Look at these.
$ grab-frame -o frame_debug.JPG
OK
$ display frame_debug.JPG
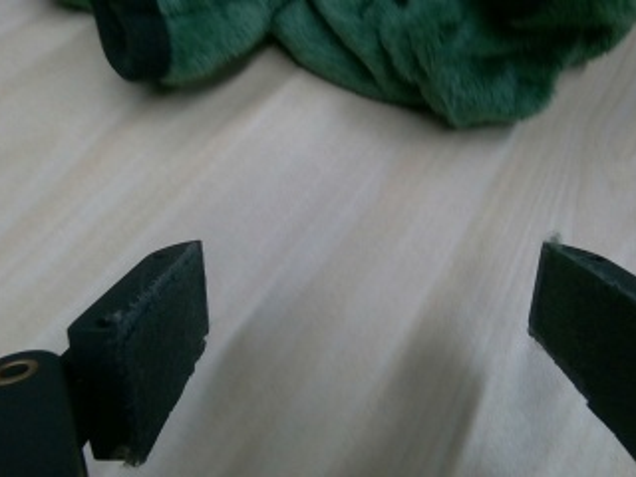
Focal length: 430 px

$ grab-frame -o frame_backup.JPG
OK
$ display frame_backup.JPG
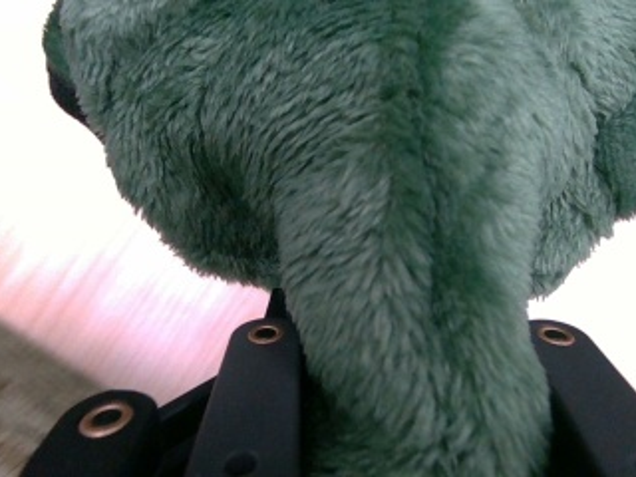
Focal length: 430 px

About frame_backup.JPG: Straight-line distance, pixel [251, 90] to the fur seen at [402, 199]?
3.2cm.
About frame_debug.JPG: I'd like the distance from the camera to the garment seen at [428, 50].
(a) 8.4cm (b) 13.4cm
(b)
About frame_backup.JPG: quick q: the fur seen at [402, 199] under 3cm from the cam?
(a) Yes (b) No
(b)
